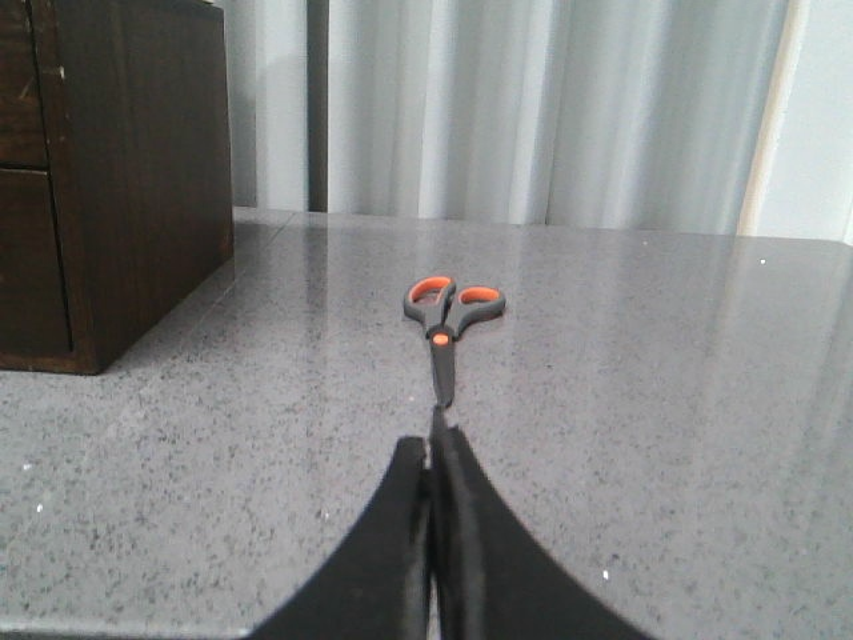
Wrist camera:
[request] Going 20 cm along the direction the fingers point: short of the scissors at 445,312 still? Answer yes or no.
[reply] Yes
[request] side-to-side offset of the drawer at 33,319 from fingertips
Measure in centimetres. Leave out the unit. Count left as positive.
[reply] 21.4
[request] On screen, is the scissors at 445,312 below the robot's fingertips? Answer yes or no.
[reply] No
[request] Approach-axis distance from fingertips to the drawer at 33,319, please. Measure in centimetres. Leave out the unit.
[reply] 23.2
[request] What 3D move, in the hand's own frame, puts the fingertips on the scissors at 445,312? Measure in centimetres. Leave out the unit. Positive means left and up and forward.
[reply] -1.2, -10.7, 35.9
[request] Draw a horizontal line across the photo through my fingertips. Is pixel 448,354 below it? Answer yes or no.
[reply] No
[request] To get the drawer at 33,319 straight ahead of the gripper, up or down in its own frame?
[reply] down
